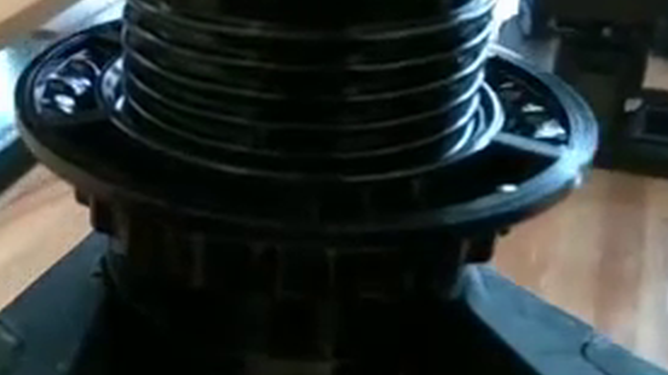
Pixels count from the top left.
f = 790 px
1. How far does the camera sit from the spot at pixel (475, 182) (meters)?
0.082 meters
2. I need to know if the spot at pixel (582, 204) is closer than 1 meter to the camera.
yes
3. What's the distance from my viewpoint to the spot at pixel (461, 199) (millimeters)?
79 millimeters
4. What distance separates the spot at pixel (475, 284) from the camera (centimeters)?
8.9 centimeters
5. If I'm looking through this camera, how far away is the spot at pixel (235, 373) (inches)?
3.1 inches
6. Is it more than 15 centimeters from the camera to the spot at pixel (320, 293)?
no
